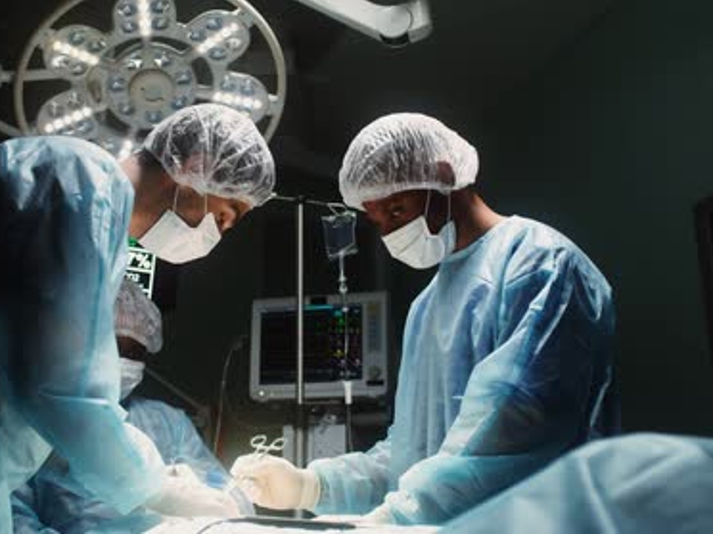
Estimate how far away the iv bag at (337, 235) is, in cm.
247.7
